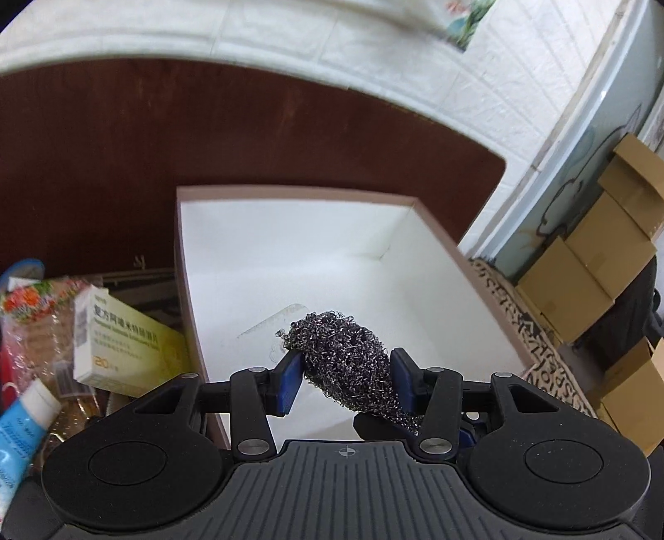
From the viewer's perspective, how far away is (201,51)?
186mm

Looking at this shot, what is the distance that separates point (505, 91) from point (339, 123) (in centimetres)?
32.9

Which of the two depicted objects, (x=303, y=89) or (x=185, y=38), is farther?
(x=303, y=89)

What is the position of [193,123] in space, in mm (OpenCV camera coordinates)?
(-126, -133, 212)

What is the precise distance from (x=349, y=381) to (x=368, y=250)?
0.329 meters

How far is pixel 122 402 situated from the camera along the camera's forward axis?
0.165 metres

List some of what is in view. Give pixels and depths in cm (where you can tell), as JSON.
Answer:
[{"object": "dark brown headboard", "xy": [249, 146], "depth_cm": 25.6}, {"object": "patterned cloth", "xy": [519, 332]}, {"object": "clear plastic packet", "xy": [270, 328]}, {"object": "snack packet", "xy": [29, 299]}, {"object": "blue tube", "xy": [21, 420]}, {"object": "yellow-and-white medicine box", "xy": [120, 337], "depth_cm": 17.5}]

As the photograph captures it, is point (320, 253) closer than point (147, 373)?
No

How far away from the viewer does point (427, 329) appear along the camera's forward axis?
0.414m

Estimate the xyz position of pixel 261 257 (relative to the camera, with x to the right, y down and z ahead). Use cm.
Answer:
(-9.9, -3.1, 36.2)

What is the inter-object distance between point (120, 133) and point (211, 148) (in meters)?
0.086

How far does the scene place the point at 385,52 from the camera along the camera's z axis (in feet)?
0.877

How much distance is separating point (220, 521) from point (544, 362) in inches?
24.60

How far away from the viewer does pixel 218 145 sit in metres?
0.239

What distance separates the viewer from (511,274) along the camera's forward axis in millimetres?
1141

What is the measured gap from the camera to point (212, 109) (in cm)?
21.2

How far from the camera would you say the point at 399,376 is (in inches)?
4.73

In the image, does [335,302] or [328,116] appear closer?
[328,116]
